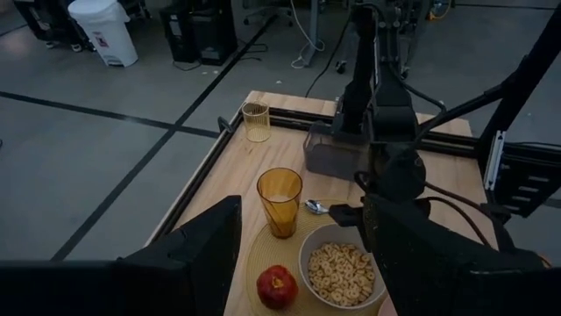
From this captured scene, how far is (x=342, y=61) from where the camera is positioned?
9.868ft

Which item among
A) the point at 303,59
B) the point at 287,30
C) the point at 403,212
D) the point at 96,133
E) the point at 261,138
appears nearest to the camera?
the point at 403,212

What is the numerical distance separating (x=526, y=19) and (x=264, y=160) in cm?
477.6

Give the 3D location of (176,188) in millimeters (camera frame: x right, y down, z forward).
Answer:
(-712, 185, 1907)

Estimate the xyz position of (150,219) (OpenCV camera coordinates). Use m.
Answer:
(-0.814, 0.359, 1.741)

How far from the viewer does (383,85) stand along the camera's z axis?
47.8cm

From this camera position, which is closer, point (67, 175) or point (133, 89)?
point (67, 175)

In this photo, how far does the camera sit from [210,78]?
117.85 inches

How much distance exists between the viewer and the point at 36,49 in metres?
3.648

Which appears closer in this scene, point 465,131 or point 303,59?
point 465,131

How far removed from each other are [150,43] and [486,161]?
3988 mm

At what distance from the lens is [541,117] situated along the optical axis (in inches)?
90.38

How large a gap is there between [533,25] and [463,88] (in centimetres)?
207.6

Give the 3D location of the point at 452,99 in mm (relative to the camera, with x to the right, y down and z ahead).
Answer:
(1518, -544, 2507)

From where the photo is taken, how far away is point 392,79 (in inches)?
18.98

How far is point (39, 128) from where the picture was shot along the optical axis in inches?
96.92

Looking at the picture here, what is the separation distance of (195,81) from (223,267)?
314.5cm

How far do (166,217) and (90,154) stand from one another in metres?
1.961

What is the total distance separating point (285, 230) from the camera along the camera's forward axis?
62.0 centimetres

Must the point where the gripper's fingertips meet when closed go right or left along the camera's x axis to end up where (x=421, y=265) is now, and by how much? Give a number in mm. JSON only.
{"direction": "right", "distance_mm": 25}

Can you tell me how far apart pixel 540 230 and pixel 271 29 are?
11.628ft

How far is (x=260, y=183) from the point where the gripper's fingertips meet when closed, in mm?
463

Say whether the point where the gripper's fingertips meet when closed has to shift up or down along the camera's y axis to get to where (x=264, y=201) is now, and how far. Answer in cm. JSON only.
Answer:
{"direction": "down", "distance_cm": 6.0}

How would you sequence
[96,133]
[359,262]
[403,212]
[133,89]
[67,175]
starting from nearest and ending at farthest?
[403,212] < [359,262] < [67,175] < [96,133] < [133,89]

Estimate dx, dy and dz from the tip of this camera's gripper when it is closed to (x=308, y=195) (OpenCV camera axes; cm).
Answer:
(5.9, 7.1, 62.8)

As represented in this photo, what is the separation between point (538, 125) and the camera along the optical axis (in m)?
2.217

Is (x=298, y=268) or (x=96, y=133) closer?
(x=298, y=268)
